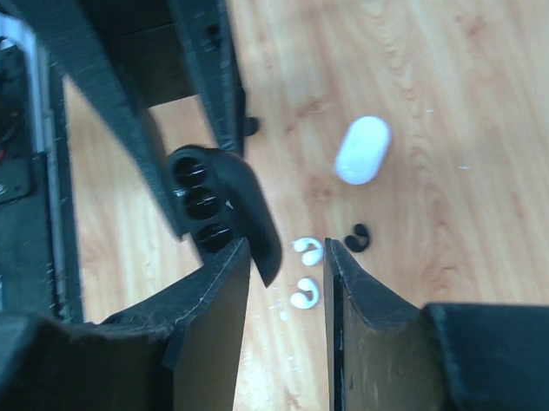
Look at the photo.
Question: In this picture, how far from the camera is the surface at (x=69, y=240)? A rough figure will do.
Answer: 432 millimetres

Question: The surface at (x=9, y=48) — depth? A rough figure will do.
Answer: 491 millimetres

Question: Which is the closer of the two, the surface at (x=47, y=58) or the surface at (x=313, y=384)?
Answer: the surface at (x=313, y=384)

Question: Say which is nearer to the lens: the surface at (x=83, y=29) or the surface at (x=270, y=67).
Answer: the surface at (x=83, y=29)

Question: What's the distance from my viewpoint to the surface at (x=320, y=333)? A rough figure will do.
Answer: 343 millimetres

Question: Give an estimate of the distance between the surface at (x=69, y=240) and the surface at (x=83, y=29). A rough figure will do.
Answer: 356 millimetres

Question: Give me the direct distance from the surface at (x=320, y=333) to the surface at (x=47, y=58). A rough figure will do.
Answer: 470 millimetres

